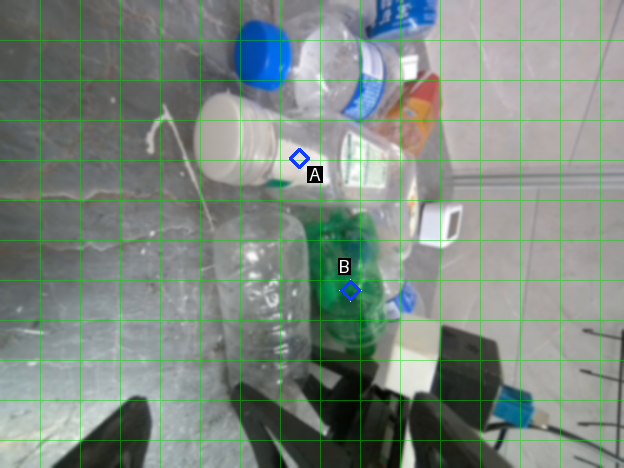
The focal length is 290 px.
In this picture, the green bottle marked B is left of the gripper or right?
Right

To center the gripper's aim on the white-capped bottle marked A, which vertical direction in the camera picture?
Up

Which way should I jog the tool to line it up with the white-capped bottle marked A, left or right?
Right

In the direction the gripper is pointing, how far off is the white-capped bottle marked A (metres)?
Roughly 0.107 m

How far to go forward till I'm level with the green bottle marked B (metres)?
Roughly 0.135 m

